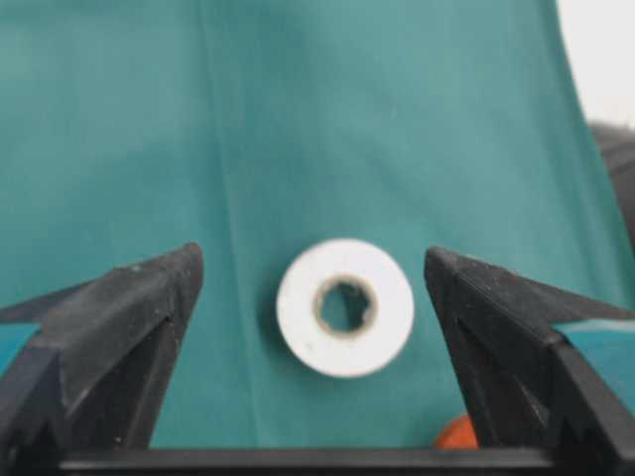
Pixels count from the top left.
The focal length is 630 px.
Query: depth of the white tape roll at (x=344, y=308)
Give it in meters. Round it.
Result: Its depth is about 0.38 meters.
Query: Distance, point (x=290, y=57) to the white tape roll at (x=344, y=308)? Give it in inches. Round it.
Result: That's roughly 6 inches.
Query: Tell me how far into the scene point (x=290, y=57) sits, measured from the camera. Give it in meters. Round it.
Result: 0.40 meters.
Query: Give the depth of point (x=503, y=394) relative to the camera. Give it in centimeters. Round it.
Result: Depth: 13 centimeters.
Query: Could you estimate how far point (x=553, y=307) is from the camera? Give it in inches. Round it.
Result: 4 inches, roughly.
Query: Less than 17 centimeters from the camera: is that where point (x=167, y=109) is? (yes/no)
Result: no
